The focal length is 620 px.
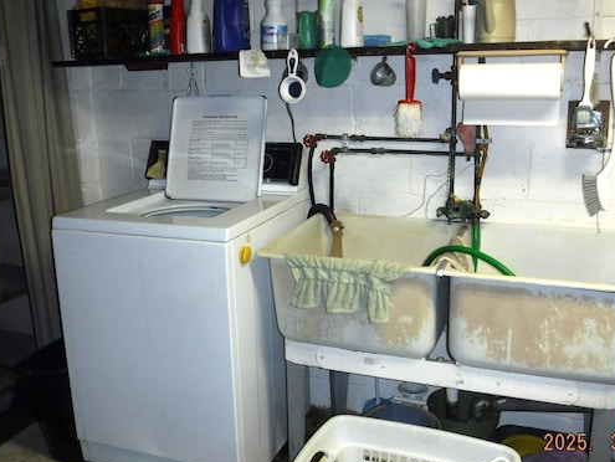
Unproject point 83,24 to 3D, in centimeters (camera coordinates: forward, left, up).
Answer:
(224, 81, 75)

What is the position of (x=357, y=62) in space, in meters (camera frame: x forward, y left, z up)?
(2.13, -0.17, 0.58)

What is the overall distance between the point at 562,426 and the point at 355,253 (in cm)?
92

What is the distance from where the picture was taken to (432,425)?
2017mm

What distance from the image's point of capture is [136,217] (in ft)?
6.21

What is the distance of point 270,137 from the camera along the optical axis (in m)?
2.34

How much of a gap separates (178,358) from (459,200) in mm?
1041

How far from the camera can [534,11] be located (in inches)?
73.7

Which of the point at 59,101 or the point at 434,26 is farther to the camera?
the point at 59,101

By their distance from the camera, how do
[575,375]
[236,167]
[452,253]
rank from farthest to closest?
[236,167] → [452,253] → [575,375]

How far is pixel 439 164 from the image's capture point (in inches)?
82.5

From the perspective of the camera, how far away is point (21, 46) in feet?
7.21

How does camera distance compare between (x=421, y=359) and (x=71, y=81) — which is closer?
(x=421, y=359)

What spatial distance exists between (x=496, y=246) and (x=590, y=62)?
26.3 inches

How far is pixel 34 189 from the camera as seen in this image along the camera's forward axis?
2.29m

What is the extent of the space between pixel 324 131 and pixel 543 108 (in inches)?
30.4

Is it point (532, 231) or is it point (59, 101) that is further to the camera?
point (59, 101)

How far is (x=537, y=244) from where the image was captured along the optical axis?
2010 millimetres

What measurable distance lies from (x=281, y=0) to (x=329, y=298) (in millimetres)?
1128

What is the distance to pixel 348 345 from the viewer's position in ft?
5.62

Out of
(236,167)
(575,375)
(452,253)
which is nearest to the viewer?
(575,375)

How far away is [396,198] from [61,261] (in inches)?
44.7

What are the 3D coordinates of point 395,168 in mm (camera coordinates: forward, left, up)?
(2164, -309, 220)
